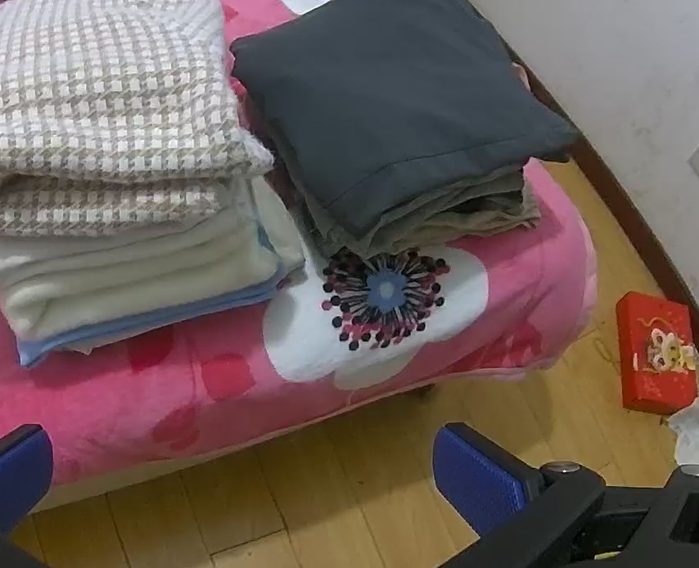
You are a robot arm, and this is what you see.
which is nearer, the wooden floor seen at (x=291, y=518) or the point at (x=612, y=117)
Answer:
The closer one is the wooden floor seen at (x=291, y=518).
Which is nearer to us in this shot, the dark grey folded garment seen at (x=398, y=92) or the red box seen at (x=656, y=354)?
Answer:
The dark grey folded garment, by the look of it.
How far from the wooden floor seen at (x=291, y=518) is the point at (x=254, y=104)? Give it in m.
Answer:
Close to 0.662m.
